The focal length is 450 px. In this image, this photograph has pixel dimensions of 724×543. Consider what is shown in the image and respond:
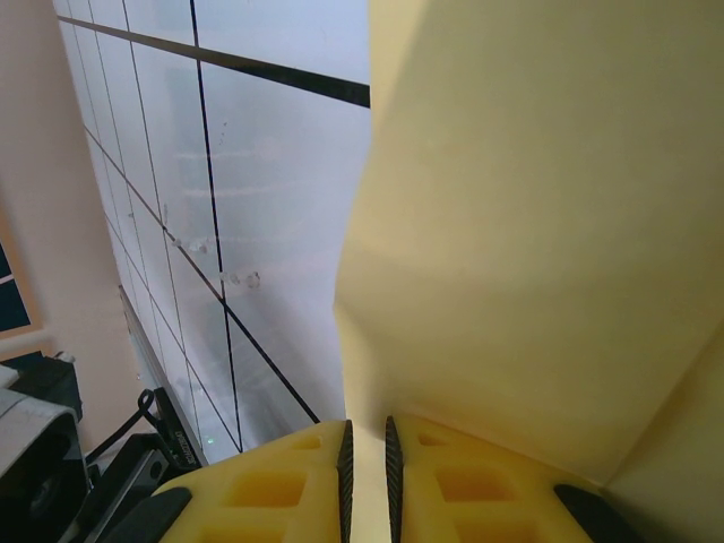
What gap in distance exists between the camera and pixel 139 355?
60.0 cm

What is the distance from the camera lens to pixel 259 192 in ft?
0.44

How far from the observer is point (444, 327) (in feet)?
0.24

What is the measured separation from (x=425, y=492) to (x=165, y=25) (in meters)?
0.18

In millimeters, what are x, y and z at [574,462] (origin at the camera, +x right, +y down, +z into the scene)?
(30, 26, 63)

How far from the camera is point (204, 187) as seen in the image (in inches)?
7.02

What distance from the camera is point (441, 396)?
80mm

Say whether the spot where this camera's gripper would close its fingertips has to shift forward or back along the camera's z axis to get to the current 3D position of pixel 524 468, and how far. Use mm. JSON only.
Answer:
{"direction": "back", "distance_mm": 26}

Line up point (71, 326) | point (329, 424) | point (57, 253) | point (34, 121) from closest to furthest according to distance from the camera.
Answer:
point (329, 424) → point (34, 121) → point (57, 253) → point (71, 326)

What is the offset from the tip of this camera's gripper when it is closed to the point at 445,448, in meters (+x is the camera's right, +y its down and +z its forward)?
(0.012, -0.006, -0.019)

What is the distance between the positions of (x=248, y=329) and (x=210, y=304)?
0.05 m

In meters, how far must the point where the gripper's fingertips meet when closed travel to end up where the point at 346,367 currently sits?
0.02

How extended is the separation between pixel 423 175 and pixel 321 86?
0.126ft

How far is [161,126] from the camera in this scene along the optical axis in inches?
8.30

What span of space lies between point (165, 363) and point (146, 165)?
0.22m

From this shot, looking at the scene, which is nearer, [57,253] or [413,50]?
[413,50]

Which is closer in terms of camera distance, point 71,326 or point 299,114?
point 299,114

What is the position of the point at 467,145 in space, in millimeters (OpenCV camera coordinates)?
(15, -18, 62)

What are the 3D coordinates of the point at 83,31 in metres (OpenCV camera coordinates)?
(-0.206, -0.181, 0.327)

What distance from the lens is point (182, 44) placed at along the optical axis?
0.16 m

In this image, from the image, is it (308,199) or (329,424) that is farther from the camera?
(308,199)

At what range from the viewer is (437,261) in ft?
0.24

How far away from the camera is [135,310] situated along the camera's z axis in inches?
20.64

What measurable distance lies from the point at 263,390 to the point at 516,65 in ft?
0.52

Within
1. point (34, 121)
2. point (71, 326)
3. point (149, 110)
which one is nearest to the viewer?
point (149, 110)

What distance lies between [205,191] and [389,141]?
0.13 m

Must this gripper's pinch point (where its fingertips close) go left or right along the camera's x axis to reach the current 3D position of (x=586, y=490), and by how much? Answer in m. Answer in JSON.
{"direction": "right", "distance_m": 0.030}
